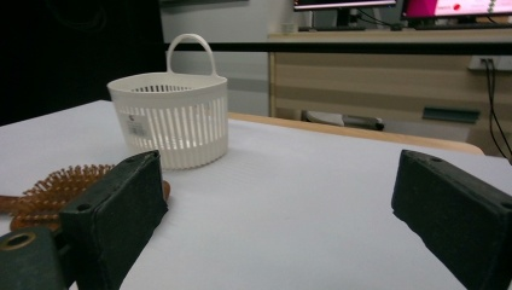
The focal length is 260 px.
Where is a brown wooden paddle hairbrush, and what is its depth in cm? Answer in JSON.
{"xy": [34, 208], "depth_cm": 23.5}
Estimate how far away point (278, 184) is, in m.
0.293
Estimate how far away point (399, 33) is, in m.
1.142
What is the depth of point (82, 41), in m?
1.374
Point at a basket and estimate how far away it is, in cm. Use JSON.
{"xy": [169, 104], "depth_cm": 28.7}
